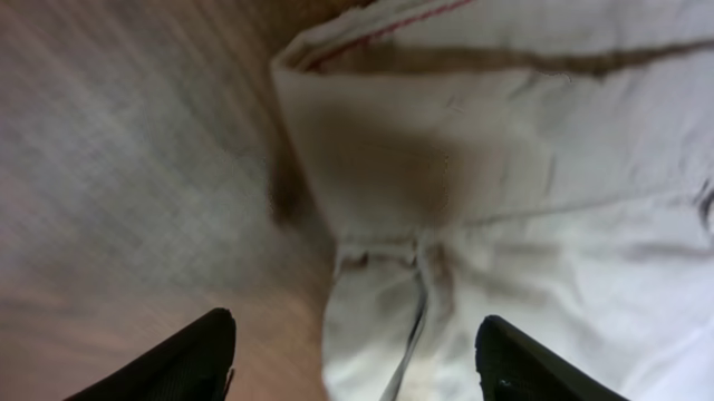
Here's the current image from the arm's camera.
### How far forward is the beige cloth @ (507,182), measured from the fingertips along where the gripper points?
a) 4 centimetres b) 3 centimetres
a)

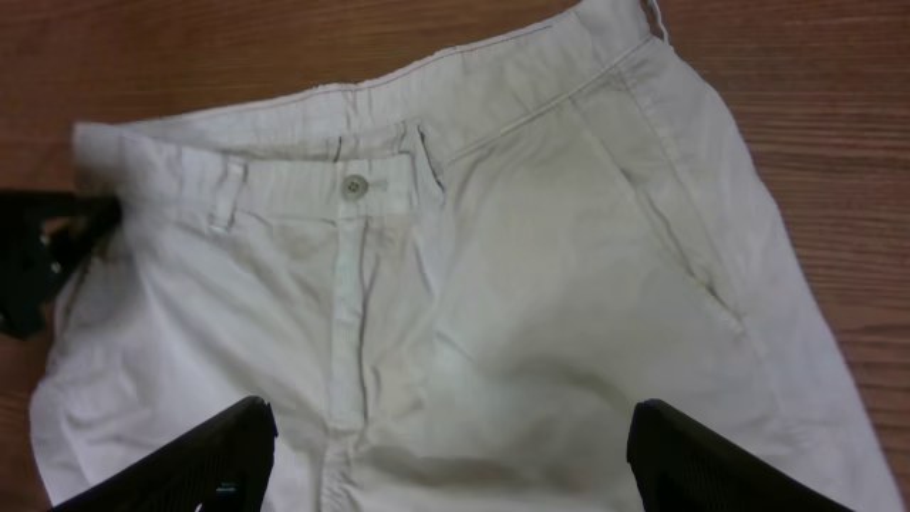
### How far forward is the beige shorts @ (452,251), measured from the fingertips along where the gripper points?
a) 20 centimetres b) 13 centimetres
a)

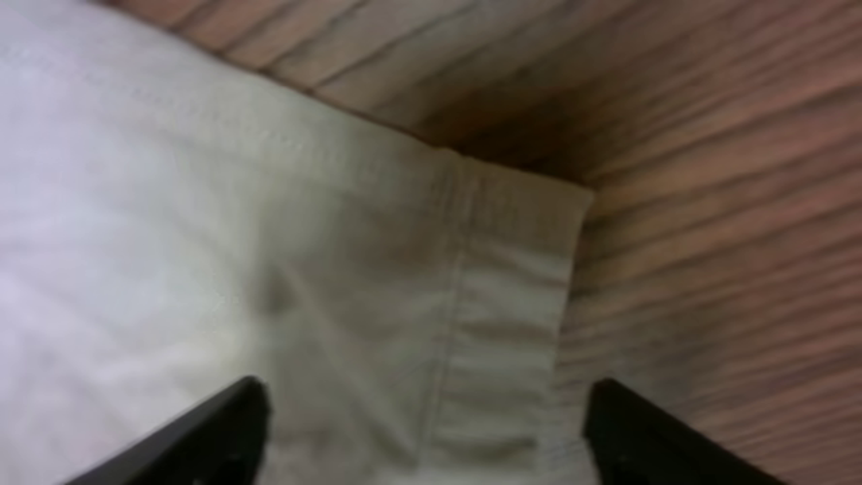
### How far forward is the beige cloth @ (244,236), measured from the fingertips along where the gripper points?
a) 3 centimetres b) 2 centimetres
a)

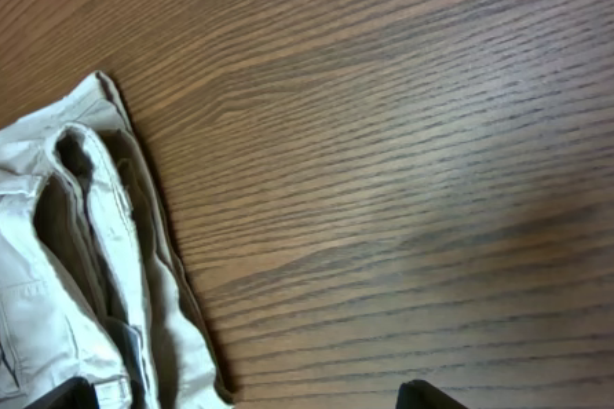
### How far forward is the grey garment @ (76,233), measured from the fingertips along where the gripper points?
a) 3 centimetres b) 5 centimetres c) 9 centimetres d) 18 centimetres
d)

